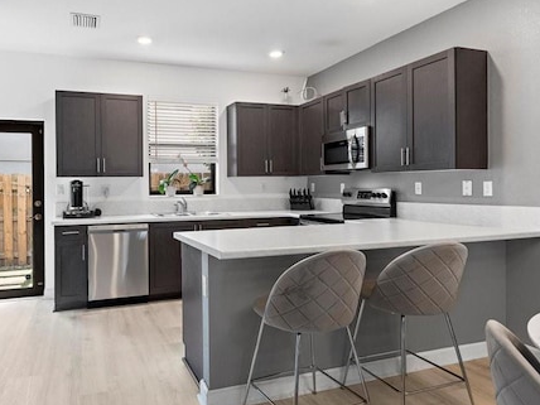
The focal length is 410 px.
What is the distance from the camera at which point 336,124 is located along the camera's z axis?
187 inches

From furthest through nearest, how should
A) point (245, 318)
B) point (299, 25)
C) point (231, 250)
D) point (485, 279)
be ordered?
point (299, 25)
point (485, 279)
point (245, 318)
point (231, 250)

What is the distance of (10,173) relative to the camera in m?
4.38

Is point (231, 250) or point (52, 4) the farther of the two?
point (52, 4)

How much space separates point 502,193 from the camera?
337 cm

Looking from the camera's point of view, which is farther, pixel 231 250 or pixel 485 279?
pixel 485 279

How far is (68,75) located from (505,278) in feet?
15.6

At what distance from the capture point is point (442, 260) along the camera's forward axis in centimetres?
224

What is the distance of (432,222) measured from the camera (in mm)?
3738

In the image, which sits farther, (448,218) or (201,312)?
(448,218)

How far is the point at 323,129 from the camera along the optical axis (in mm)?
4982

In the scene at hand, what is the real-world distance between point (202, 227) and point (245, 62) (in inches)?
84.5

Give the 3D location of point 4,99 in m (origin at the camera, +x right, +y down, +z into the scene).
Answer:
(-2.97, -1.16, 4.25)

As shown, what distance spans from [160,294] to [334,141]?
260 centimetres

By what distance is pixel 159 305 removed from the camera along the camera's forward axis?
432 cm

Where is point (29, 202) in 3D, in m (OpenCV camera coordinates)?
(-2.80, 0.00, 4.46)

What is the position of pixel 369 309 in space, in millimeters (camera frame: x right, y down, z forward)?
(632, 701, 2780)

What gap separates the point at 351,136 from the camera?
441 cm

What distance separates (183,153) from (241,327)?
3.34 meters

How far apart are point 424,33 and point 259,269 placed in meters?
2.96

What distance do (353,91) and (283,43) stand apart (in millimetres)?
919

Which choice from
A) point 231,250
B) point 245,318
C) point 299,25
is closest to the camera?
point 231,250

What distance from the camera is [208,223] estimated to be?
15.1 feet
